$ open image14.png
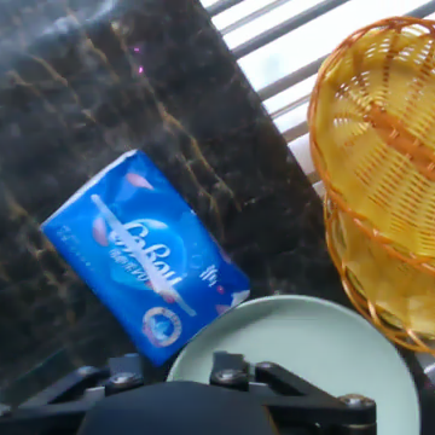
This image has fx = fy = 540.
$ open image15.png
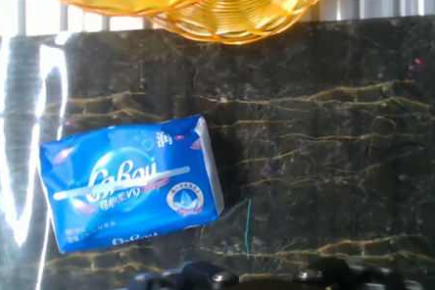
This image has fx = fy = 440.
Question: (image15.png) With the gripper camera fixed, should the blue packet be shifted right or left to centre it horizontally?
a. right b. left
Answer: a. right

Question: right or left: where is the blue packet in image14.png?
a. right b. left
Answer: b. left

